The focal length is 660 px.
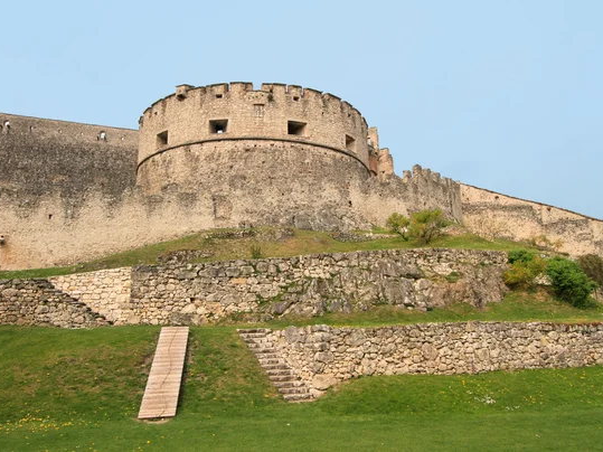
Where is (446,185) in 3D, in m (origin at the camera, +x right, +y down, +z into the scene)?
(9.18, -2.58, 41.77)

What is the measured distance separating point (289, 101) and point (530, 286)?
15482mm

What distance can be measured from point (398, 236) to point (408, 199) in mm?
6927

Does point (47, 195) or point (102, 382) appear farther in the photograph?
point (47, 195)

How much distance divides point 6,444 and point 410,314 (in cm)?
1220

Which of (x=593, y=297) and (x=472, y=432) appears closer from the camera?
(x=472, y=432)

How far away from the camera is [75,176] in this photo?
131 feet

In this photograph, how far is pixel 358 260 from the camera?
21.6m

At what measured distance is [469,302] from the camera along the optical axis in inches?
832

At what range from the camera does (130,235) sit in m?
27.7

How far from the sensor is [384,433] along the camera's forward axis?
40.1 feet

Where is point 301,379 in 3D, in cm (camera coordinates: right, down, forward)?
(0, 361, 1552)

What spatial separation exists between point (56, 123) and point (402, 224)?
2392 centimetres

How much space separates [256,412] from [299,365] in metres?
2.56

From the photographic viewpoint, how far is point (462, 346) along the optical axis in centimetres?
1684

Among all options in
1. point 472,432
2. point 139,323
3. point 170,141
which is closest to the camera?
point 472,432

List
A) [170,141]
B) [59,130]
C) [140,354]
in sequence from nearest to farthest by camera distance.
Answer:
1. [140,354]
2. [170,141]
3. [59,130]

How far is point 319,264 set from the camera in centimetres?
2122

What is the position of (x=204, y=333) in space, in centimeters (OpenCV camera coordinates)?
(-250, 278, 1704)

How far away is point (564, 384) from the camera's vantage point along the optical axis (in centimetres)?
1590

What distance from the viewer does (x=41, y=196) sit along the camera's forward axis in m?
27.2

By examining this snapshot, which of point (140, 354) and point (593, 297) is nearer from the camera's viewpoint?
point (140, 354)

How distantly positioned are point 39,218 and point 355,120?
55.2 ft
